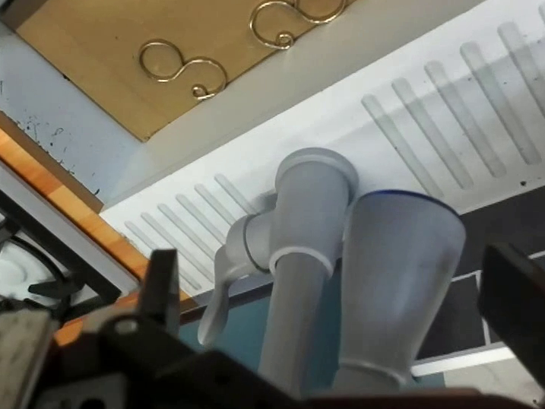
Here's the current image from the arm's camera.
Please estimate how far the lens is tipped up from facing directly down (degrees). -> 42
